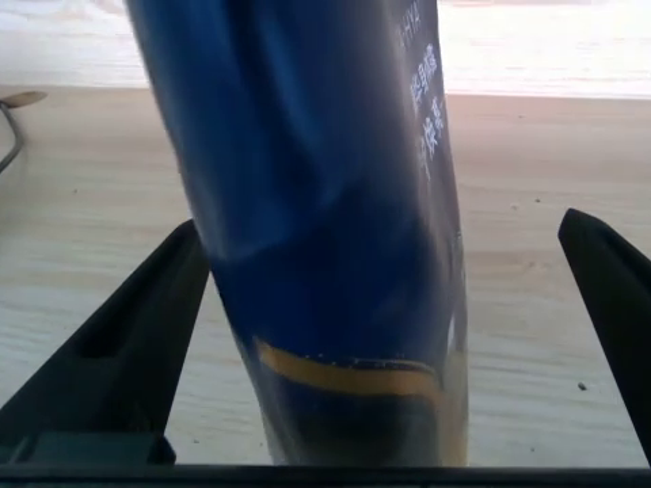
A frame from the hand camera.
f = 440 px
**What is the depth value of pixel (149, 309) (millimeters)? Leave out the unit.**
87

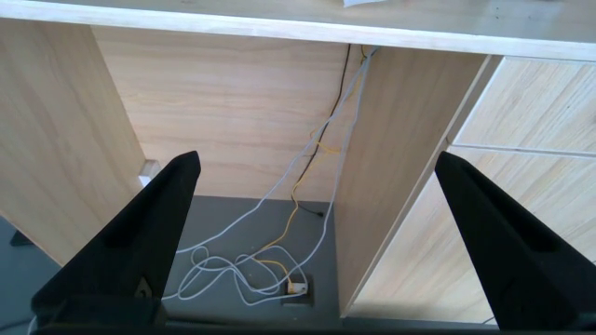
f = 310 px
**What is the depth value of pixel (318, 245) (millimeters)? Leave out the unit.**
1255

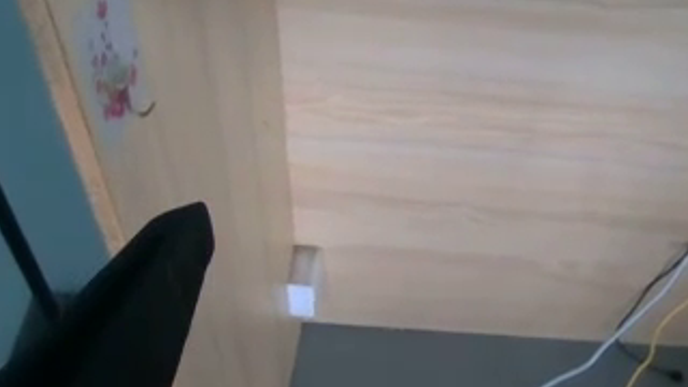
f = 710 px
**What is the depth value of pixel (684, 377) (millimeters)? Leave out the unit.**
1242

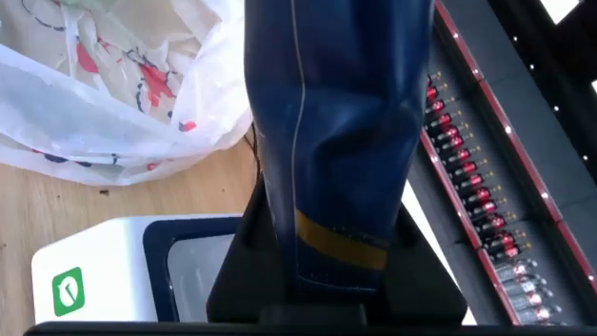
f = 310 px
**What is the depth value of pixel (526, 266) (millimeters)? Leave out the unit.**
2109

